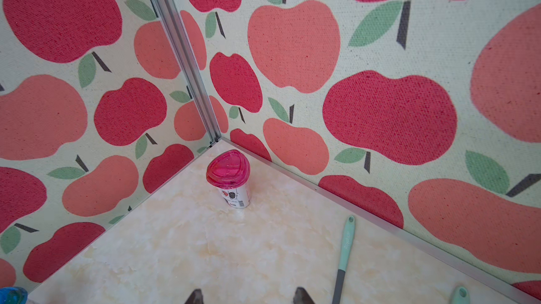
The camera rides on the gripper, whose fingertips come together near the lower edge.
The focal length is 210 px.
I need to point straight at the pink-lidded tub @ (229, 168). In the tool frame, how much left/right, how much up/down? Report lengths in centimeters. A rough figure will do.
4 to the left, 9 down

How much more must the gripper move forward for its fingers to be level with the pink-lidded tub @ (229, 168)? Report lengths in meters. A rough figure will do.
0.34

